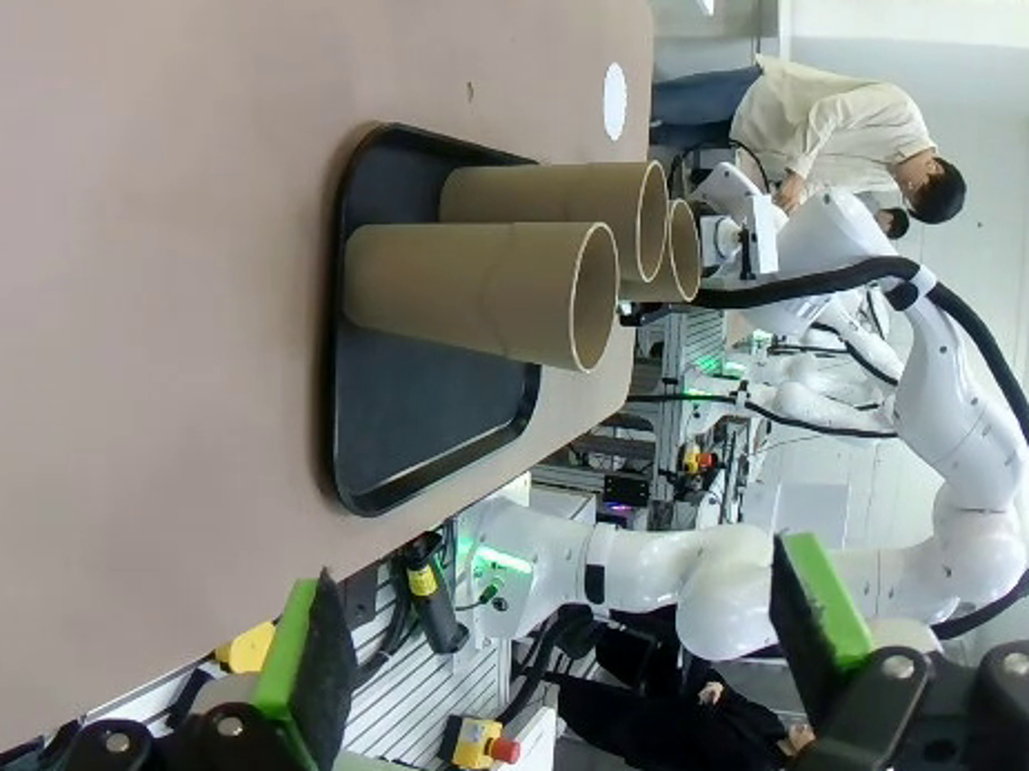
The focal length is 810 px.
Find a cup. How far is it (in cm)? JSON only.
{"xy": [527, 292], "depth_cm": 42.6}
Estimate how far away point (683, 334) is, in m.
2.585
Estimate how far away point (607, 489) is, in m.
2.624
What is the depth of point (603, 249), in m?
0.485
